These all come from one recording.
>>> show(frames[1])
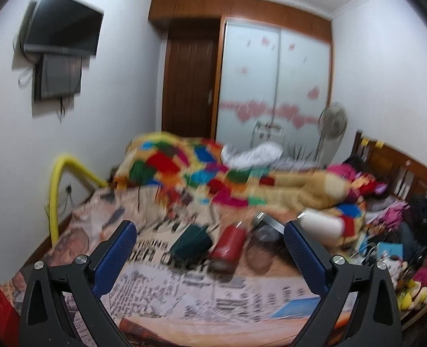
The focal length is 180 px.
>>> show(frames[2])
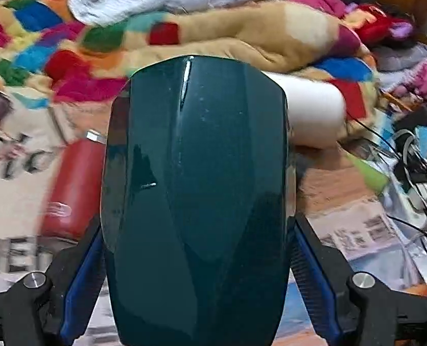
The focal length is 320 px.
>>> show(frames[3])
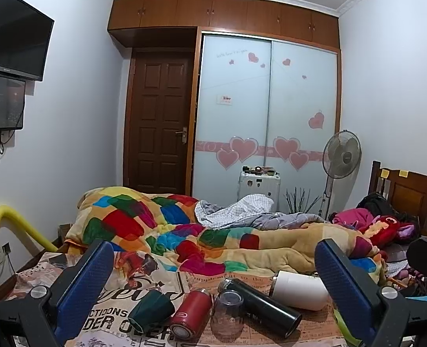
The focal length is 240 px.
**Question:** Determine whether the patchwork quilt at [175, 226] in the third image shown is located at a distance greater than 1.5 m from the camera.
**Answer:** no

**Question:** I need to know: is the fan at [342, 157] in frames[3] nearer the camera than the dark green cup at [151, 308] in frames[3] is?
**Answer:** no

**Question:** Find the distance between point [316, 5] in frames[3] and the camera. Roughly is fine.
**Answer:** About 2.0 m from the camera.

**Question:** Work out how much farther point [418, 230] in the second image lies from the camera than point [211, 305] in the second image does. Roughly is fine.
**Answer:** About 0.4 m further away.

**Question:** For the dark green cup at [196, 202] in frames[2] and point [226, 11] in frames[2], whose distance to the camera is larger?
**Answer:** That would be point [226, 11] in frames[2].

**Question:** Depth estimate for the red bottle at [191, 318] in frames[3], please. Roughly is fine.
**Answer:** Depth: 0.4 m.

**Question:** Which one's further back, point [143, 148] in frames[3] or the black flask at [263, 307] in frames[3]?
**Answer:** Point [143, 148] in frames[3] is further.

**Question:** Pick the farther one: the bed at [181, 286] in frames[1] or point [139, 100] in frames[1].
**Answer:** Point [139, 100] in frames[1] is further.

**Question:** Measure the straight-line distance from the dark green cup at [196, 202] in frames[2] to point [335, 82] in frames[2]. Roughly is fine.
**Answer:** Close to 0.7 m.

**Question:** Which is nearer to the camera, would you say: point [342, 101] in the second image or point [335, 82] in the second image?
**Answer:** Point [342, 101] in the second image is closest.

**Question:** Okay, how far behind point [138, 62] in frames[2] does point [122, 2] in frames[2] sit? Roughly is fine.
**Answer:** About 0.2 m further away.

